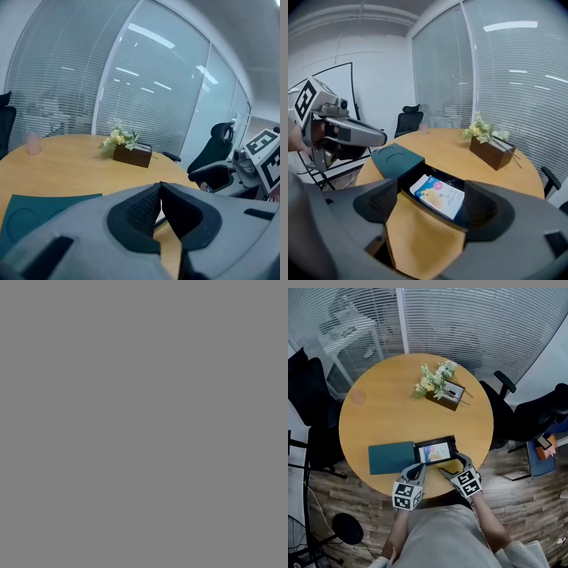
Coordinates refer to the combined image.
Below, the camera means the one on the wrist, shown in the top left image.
Query: the depth at the point at x=197, y=69 in centimeters?
Result: 86.6 centimetres
Query: distance from camera to the point at x=78, y=122 in centimeters?
Result: 76.7 centimetres
Query: The point at x=230, y=104 is how far from the camera in centimeters?
Result: 128.4 centimetres
